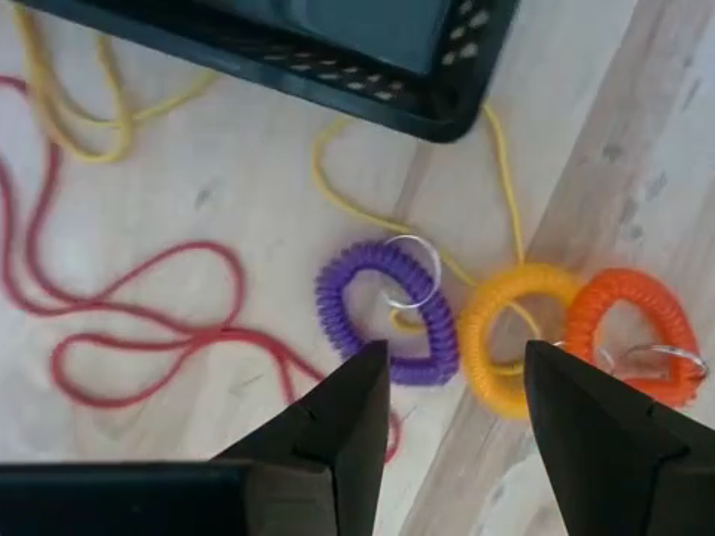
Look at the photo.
Measured perpendicular to the gripper's pointing axis, is the purple coil at [386, 313] more than 0.43 inches away? Answer yes or no.
yes
Is the gap between the gripper fingertips and the orange coil at [629, 334] larger than 6 inches, measured in a straight line? Answer yes or no.
no
